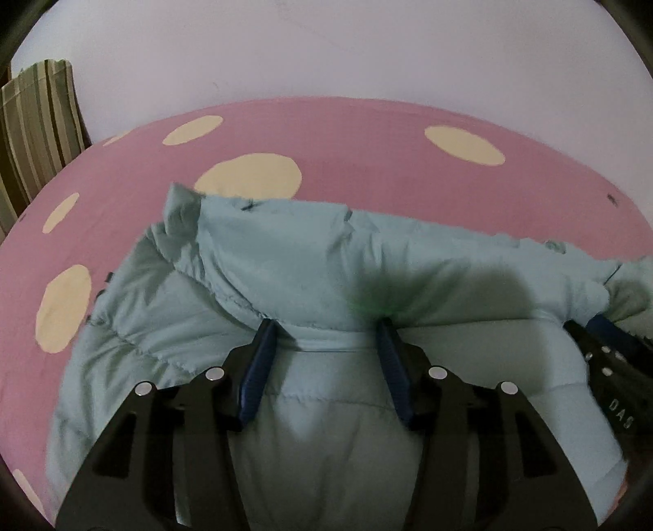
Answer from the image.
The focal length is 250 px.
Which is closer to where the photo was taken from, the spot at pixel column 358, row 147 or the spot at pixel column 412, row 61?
spot at pixel column 358, row 147

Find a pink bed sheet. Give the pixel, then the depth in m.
column 367, row 163, 0.21 meters

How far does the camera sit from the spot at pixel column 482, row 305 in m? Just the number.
0.11

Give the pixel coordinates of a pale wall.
column 327, row 49

